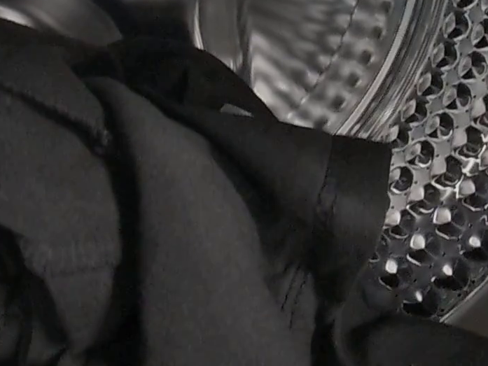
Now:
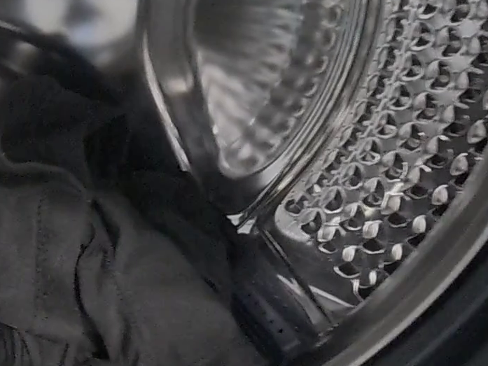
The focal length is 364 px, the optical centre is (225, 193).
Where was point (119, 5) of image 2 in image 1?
out of view
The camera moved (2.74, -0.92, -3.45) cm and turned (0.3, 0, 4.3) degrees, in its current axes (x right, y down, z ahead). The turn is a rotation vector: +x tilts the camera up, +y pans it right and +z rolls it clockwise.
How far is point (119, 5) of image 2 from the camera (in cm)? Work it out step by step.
Same point in image 1: out of view, so can't triangulate
Estimated depth ≈ 21.3 cm
